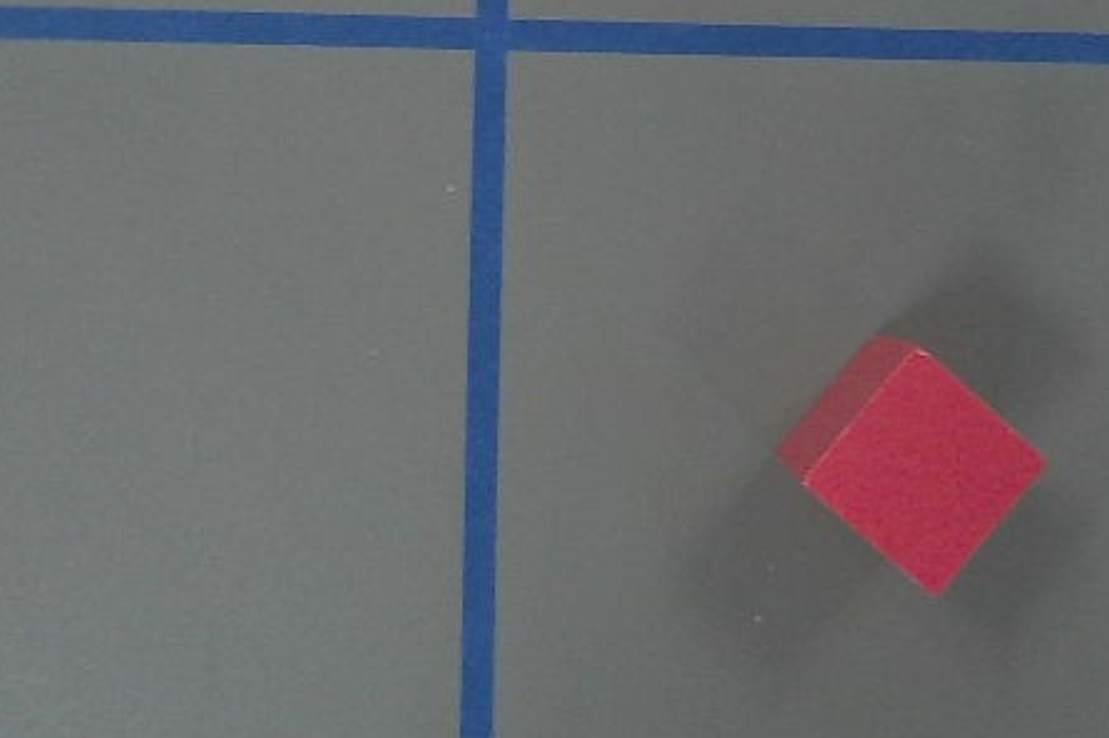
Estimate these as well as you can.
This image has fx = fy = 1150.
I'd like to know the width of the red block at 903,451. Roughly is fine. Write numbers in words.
sixty-three millimetres

